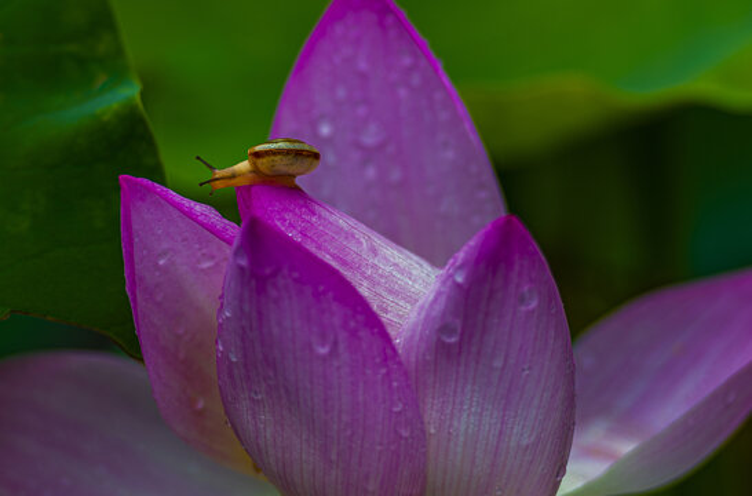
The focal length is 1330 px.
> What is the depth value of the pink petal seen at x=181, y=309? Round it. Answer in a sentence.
From where the picture was taken, the pink petal seen at x=181, y=309 is about 10 in away.
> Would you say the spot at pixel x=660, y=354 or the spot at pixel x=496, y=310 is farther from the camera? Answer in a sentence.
Checking the spot at pixel x=660, y=354 against the spot at pixel x=496, y=310, the farther from the camera turns out to be the spot at pixel x=660, y=354.
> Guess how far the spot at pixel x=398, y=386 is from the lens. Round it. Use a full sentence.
The camera's distance to the spot at pixel x=398, y=386 comes out to 9 in.
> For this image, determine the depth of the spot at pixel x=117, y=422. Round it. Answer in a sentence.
The camera sees the spot at pixel x=117, y=422 at a depth of 12 in.
